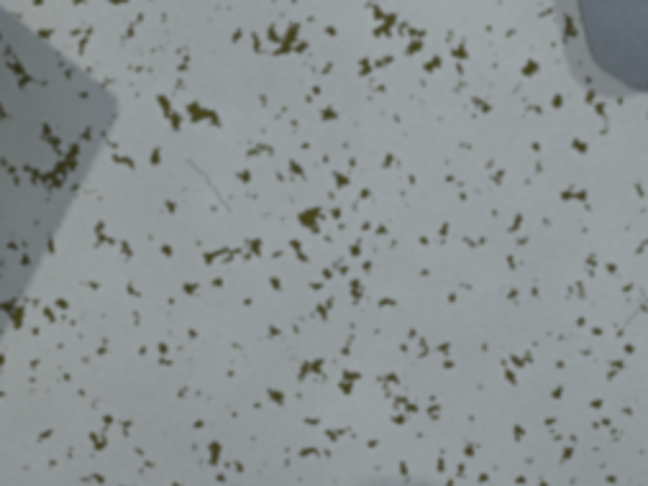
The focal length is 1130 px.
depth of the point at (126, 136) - 18.2 cm.
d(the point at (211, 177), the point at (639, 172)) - 6.8 cm.
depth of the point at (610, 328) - 18.2 cm.
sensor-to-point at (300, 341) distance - 18.7 cm.
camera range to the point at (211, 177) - 18.2 cm.
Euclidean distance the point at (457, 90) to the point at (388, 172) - 1.7 cm.
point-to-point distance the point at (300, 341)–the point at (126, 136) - 4.3 cm.
